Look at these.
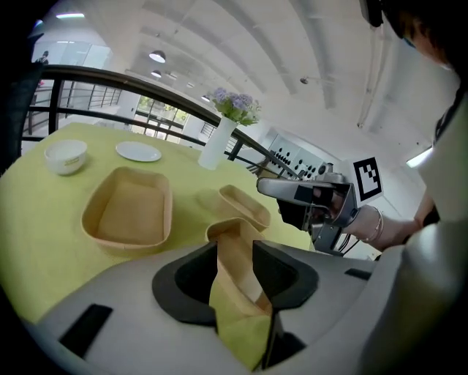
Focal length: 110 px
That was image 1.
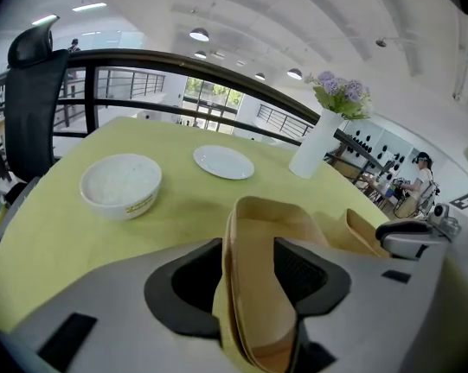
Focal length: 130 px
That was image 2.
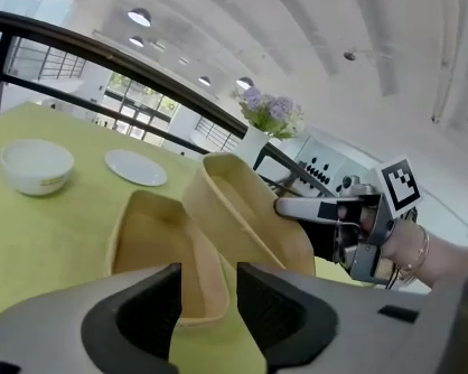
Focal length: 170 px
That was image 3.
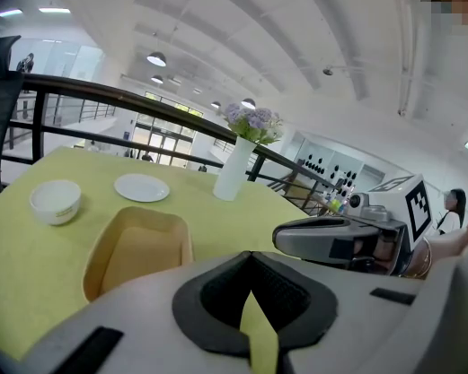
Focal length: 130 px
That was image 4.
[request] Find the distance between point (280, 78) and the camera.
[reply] 11.7 ft
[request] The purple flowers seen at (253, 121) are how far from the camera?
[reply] 1.2 ft
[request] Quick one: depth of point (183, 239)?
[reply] 0.7 ft
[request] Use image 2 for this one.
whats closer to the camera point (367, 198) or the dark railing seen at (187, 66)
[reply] the dark railing seen at (187, 66)
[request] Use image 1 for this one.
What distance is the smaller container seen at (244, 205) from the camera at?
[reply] 1.2 ft
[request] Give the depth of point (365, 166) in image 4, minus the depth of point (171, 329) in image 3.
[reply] 11.5 ft
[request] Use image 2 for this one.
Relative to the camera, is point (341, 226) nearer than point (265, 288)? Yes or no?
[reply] no
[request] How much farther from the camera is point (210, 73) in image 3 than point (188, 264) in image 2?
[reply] 17.9 ft
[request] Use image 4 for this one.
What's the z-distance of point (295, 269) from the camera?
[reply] 0.2 ft
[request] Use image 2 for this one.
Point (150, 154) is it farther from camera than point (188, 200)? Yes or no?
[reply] yes
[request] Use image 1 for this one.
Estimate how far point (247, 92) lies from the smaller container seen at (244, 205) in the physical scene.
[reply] 19.8 ft
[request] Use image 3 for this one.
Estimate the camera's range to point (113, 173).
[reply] 0.9 ft
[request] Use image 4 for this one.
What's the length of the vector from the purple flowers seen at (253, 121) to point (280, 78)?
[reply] 16.1 ft
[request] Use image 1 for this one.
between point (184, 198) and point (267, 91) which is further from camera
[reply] point (267, 91)
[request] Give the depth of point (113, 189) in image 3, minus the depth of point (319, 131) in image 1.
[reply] -8.9 ft
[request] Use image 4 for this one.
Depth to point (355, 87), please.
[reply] 6.8 ft
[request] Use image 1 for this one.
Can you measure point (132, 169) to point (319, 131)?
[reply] 14.8 ft
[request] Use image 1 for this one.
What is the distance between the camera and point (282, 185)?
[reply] 0.5 ft
